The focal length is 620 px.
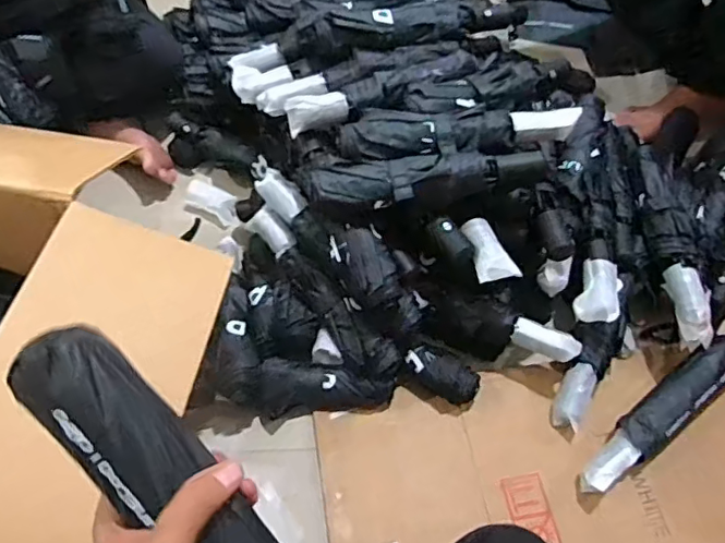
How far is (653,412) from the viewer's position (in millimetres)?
734

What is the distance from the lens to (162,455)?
333 mm

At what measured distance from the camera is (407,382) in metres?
0.798

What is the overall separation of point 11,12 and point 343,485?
0.943 meters

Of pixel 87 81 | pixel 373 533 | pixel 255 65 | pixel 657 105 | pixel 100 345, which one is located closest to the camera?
pixel 100 345

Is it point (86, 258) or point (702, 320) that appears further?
point (702, 320)

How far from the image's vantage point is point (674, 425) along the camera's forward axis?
722 mm

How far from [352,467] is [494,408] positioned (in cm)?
19.7

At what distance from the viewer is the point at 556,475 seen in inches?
28.87

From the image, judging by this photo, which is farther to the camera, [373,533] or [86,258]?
[373,533]

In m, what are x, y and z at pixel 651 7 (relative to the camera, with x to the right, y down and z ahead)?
(0.503, -0.458, 1.102)

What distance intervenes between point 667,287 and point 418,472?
1.302 ft

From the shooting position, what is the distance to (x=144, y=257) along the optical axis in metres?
0.659

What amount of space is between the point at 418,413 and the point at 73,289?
1.421 feet

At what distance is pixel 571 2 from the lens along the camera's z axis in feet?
4.165

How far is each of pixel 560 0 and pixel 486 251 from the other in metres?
0.801

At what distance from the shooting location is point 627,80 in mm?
1119

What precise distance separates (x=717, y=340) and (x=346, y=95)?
562 millimetres

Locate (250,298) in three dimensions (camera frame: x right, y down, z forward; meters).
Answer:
(-0.155, 0.038, 0.848)

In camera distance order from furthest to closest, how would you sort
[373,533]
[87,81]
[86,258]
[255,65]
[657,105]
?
[657,105]
[87,81]
[255,65]
[373,533]
[86,258]

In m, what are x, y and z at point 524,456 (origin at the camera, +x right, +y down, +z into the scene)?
(0.200, 0.228, 0.746)

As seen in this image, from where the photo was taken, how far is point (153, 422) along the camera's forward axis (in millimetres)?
336

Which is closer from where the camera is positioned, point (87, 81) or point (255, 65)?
point (255, 65)
